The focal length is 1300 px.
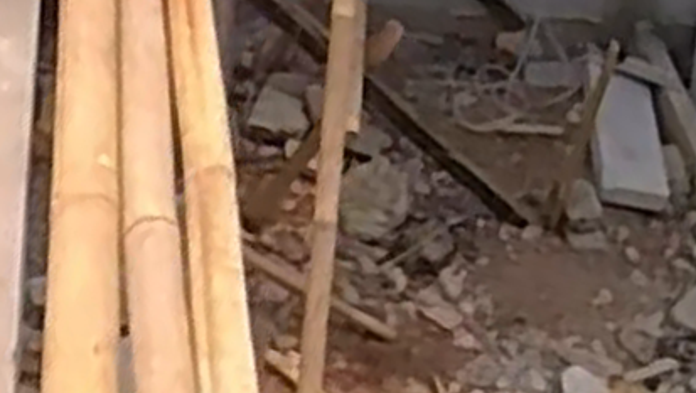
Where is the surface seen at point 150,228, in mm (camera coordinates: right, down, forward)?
(-208, 33, 1355)

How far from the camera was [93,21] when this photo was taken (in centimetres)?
156.0

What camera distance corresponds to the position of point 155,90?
1.497 m

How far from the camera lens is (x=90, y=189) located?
138.0 centimetres

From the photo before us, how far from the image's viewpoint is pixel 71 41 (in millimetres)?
1522

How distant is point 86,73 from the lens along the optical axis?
4.930ft

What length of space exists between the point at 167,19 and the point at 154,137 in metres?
0.205

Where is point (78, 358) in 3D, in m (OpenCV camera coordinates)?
(-0.260, 0.155, 1.246)

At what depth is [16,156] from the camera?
1.389 metres

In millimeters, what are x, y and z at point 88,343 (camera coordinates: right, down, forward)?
(-253, 142, 1258)

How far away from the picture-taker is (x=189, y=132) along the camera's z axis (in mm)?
1454

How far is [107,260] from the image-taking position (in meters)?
1.334

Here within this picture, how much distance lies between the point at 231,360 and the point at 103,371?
123 mm

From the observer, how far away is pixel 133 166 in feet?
4.660
